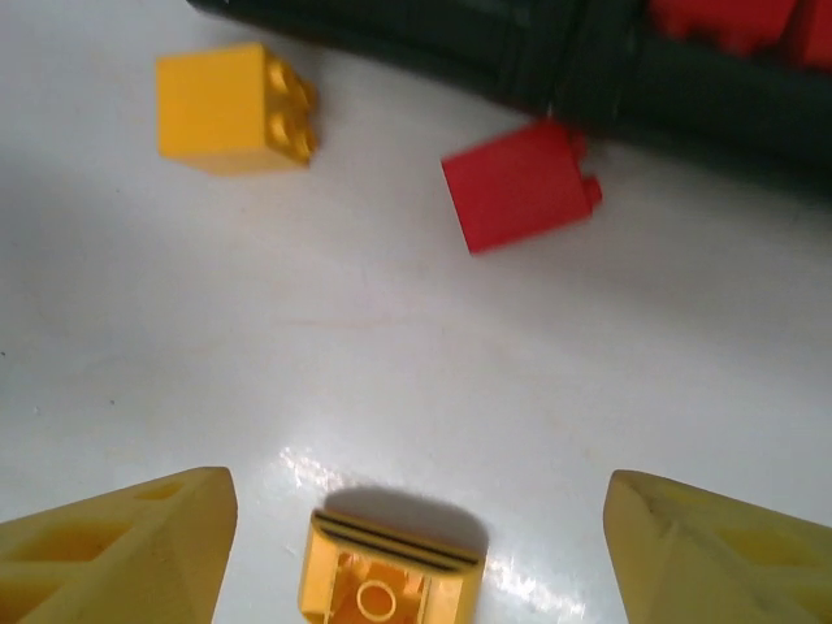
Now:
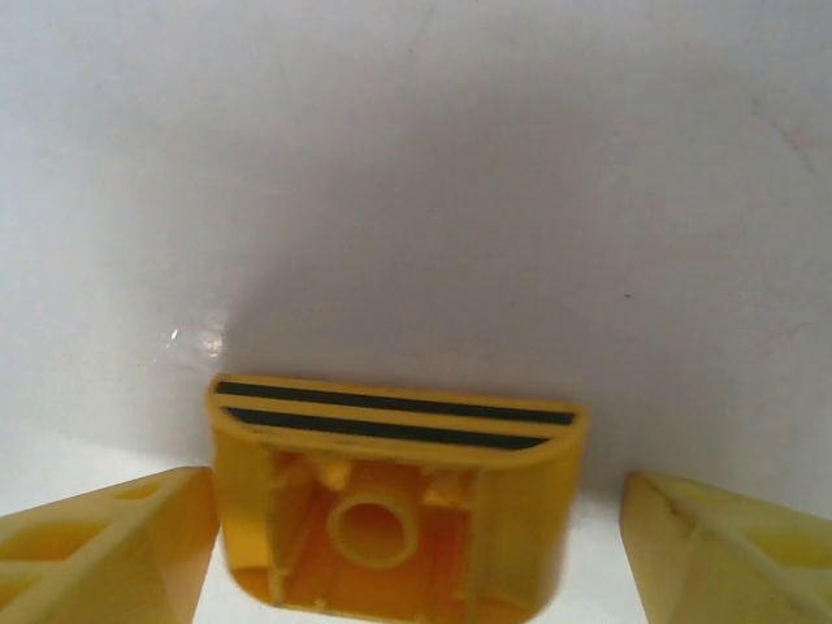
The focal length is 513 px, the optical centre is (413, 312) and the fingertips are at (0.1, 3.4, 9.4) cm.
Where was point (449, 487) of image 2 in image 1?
[414, 585]
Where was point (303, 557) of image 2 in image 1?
[340, 609]
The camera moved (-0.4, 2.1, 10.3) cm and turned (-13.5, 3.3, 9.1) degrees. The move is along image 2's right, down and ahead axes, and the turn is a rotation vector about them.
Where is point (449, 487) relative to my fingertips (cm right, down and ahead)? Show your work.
Match in image 1: (414, 585)
Lens distortion: too large to triangulate
Depth by eye ≈ 7.5 cm
Right of the camera = (x - centre x) · depth / focal length = (449 - 413) · 7.5 / 513 = 0.5 cm
Down from the camera = (y - centre y) · depth / focal length = (487 - 312) · 7.5 / 513 = 2.6 cm
Offset = (right, down, depth) - fingertips = (0.5, 2.6, 7.5) - (0.1, 3.4, 9.4) = (0.4, -0.8, -1.9) cm
Is that point where the fingertips would close? maybe
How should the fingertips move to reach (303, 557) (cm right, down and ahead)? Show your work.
Match in image 1: (340, 609)
Lens distortion: too large to triangulate
Depth by eye ≈ 8.2 cm
Right of the camera = (x - centre x) · depth / focal length = (303 - 413) · 8.2 / 513 = -1.8 cm
Down from the camera = (y - centre y) · depth / focal length = (557 - 312) · 8.2 / 513 = 3.9 cm
Offset = (right, down, depth) - fingertips = (-1.8, 3.9, 8.2) - (0.1, 3.4, 9.4) = (-1.9, 0.5, -1.2) cm
Is that point where the fingertips would close? yes
